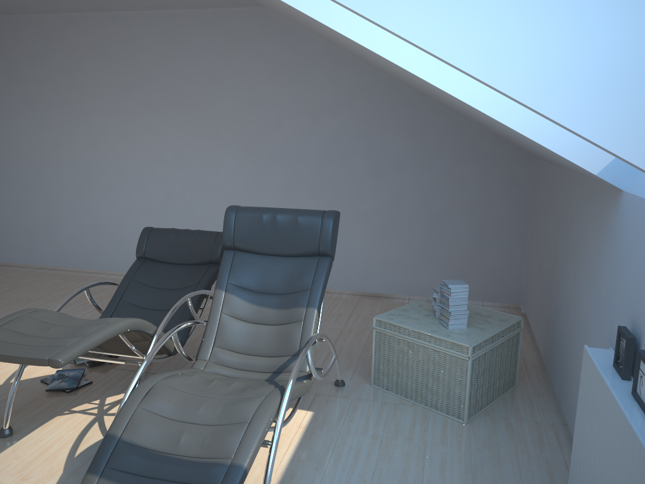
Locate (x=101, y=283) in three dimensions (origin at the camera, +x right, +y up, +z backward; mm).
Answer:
(-1580, -295, -3998)

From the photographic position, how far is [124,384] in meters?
3.86

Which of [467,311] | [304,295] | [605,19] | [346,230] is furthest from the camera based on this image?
[346,230]

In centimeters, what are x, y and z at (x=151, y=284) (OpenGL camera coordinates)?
(-128, -32, -418)

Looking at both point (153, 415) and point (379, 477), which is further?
point (379, 477)

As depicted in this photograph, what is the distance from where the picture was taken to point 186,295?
12.0ft

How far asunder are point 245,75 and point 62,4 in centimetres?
198

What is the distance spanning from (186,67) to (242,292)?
11.3ft

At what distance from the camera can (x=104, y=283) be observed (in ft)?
13.2

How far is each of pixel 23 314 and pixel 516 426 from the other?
2952 millimetres

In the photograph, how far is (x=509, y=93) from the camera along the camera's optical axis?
131 centimetres

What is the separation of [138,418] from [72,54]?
16.8 ft

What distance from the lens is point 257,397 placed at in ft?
8.44

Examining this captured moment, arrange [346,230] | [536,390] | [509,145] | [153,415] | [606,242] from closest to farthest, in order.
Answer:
[153,415] → [606,242] → [536,390] → [509,145] → [346,230]

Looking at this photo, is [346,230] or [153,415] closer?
[153,415]

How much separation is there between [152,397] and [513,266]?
405 centimetres

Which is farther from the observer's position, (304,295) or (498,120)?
(304,295)

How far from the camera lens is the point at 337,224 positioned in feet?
11.6

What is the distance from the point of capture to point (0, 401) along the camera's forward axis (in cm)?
360

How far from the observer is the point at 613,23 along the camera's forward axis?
1.24 metres

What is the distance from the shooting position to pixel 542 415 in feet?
11.6

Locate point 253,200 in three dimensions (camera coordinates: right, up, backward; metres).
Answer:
(-0.75, 0.45, -6.06)

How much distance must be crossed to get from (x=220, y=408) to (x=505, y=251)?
3.86 meters
